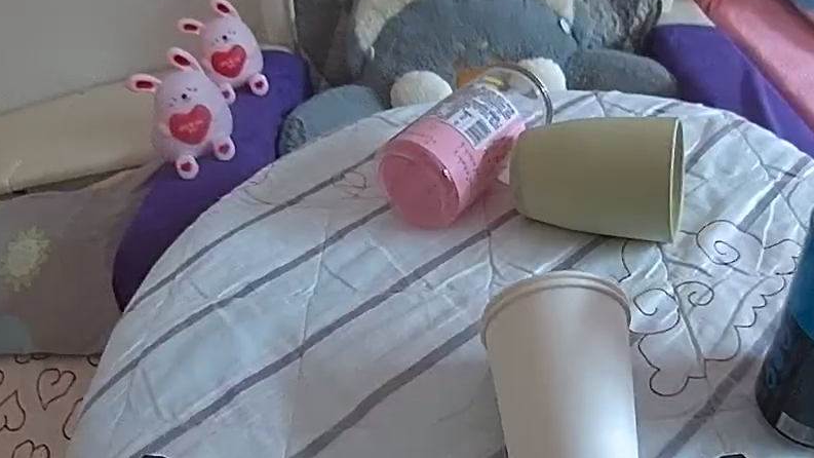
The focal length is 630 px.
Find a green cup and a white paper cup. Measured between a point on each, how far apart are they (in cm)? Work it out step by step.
Green cup: pixel (609, 173), depth: about 36.1 cm
White paper cup: pixel (557, 331), depth: about 27.2 cm
Gap across the image: about 9.9 cm
Depth gap = 36.1 - 27.2 = 8.9 cm
Straight-line distance = sqrt(gap across the image^2 + depth gap^2) = sqrt(9.9^2 + 8.9^2) = 13.3 cm
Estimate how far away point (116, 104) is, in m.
1.296
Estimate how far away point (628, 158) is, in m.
0.355
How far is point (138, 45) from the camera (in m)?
1.325
